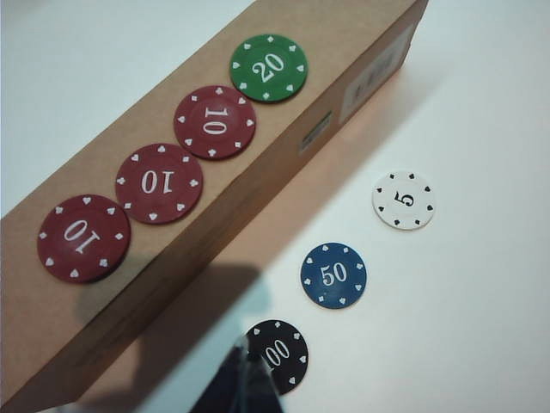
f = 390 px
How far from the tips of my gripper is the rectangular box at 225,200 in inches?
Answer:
About 4.0 inches.
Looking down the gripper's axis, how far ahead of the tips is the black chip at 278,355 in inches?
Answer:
About 3.3 inches.
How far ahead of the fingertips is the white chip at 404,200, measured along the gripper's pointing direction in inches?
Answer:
About 6.0 inches.
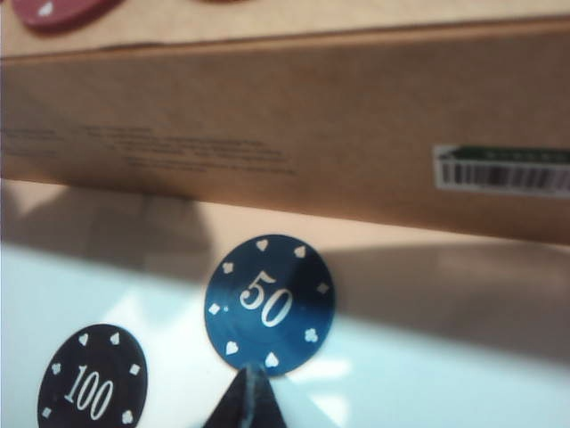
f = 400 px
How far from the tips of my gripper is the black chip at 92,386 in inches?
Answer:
About 2.3 inches.
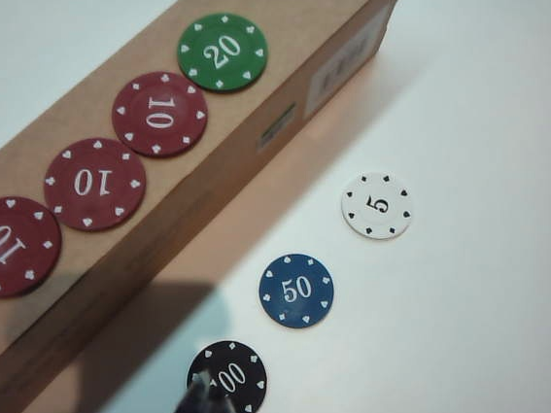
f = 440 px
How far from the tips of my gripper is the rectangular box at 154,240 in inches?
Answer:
About 4.2 inches.
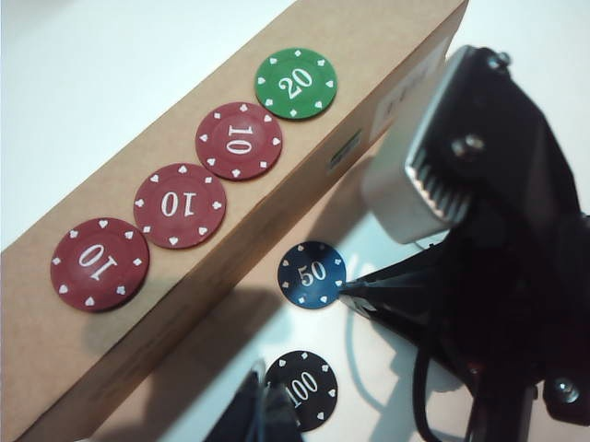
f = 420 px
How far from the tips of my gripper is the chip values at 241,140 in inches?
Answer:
About 4.6 inches.
